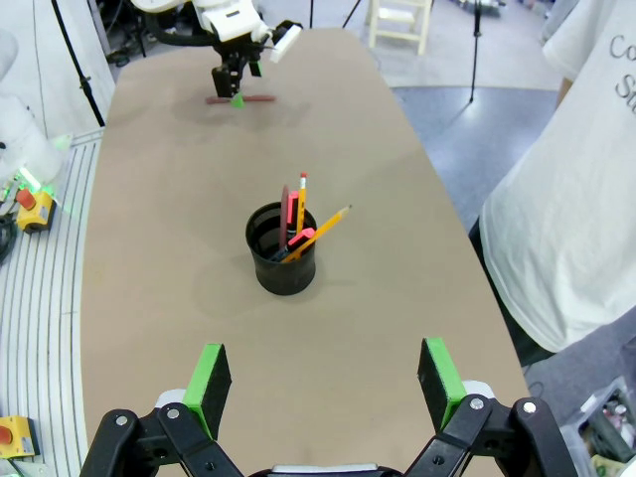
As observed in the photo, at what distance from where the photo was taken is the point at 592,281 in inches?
16.82

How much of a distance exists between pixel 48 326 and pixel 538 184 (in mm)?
922

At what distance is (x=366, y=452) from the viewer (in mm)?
381

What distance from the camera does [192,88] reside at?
691mm

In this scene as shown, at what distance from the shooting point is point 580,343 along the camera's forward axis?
1.36 m

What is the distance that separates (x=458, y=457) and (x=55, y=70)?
6.768ft

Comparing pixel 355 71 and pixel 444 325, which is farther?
pixel 355 71

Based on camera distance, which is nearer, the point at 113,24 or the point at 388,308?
the point at 388,308

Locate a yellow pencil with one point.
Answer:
[319, 232]

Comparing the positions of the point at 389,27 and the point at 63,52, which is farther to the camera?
the point at 389,27

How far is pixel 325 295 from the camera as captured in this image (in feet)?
1.58

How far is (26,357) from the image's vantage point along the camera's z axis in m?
0.53

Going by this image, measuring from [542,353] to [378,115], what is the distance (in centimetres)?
57.3

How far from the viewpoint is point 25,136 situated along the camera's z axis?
0.60 meters

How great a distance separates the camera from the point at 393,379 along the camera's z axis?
1.399 feet

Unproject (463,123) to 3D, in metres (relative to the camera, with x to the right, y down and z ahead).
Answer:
(0.920, -0.782, 2.056)

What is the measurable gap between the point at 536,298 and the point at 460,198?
4.361ft

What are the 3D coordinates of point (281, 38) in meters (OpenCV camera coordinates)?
(-0.058, -0.341, 0.519)
